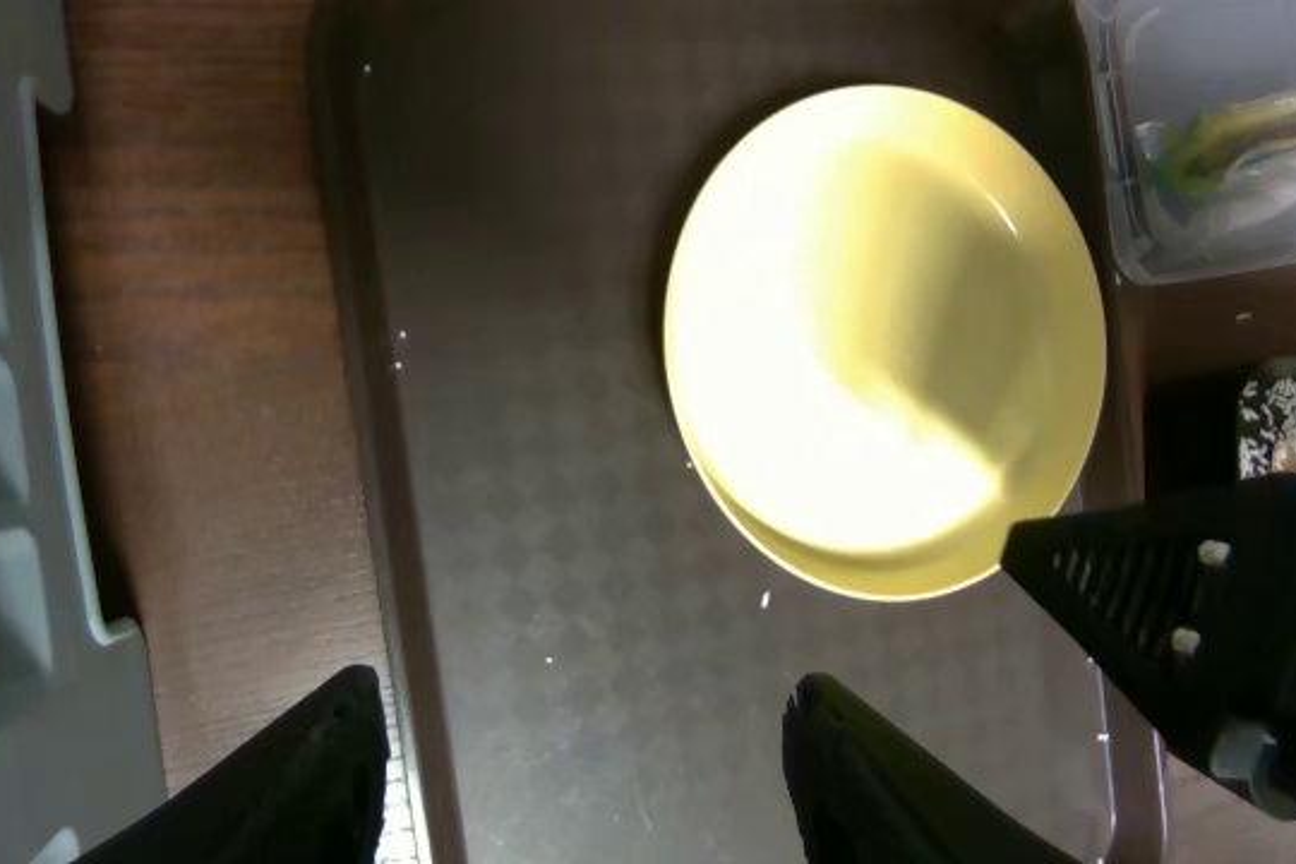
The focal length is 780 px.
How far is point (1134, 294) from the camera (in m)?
0.336
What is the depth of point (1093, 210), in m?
0.325
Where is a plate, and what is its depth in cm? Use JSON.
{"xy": [884, 320], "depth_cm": 29.8}
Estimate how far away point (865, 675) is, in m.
0.300
